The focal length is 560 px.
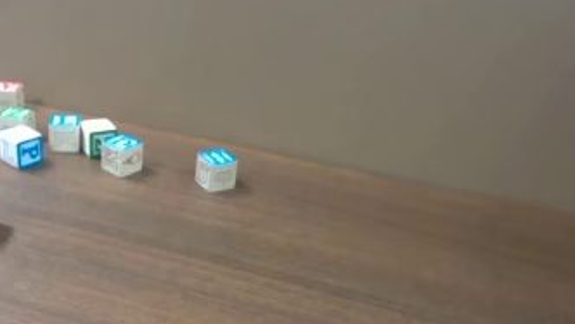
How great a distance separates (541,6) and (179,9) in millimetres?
358

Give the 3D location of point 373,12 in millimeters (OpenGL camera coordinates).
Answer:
(84, 149, -573)

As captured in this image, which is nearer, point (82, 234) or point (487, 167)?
point (82, 234)

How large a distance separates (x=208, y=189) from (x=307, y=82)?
16.5cm

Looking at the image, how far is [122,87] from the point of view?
0.653 metres

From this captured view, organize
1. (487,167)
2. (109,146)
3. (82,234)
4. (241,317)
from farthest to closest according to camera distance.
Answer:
(487,167), (109,146), (82,234), (241,317)

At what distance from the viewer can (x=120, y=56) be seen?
0.637m

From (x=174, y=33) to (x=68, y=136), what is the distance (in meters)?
0.162

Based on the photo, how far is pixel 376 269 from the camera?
46.8 cm

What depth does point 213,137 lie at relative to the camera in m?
0.660

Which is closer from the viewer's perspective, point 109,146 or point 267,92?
point 109,146

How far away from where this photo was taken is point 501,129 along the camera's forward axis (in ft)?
1.974

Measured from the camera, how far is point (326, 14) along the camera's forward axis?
0.582m

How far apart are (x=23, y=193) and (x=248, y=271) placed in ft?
0.722

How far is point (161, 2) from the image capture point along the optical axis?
0.603 metres

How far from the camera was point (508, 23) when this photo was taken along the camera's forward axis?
55.8 centimetres

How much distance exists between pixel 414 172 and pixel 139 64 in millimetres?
334

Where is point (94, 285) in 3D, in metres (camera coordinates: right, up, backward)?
(-0.138, -0.088, -0.389)

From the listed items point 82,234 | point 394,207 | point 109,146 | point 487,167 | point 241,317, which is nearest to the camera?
point 241,317

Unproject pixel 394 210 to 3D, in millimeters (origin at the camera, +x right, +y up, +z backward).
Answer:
(103, -48, -566)

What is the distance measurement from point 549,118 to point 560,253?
13.7 cm

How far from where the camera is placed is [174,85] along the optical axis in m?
0.642

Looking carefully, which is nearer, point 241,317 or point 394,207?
point 241,317
